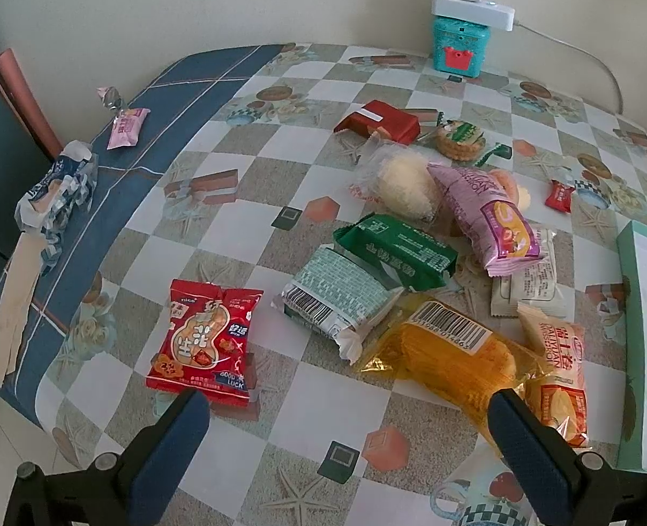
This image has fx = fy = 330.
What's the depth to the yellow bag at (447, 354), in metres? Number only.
0.161
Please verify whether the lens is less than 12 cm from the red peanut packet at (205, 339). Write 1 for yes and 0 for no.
0
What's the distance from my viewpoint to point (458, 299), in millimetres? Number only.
228
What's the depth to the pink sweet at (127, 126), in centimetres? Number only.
39.3
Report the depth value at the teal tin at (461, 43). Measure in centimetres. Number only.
35.4
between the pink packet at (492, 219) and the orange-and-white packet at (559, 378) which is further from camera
pink packet
